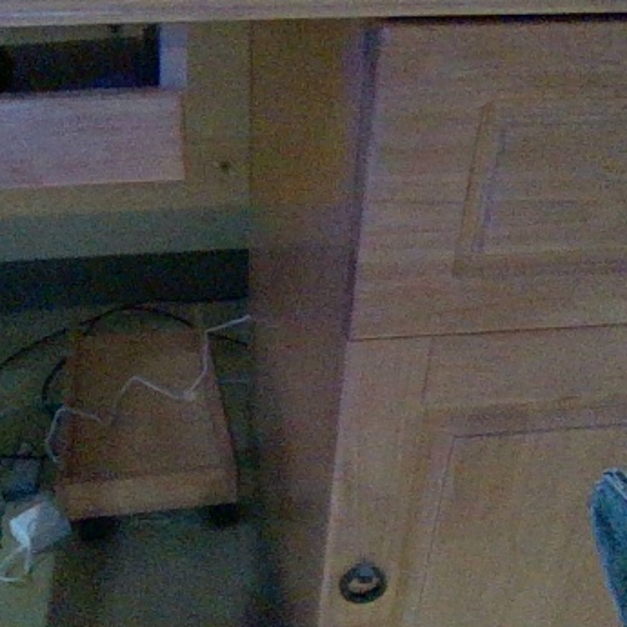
Would you say the drawer near (524, 164) is less than 800 millimetres from the gripper's fingertips?
A: Yes
B: No
A

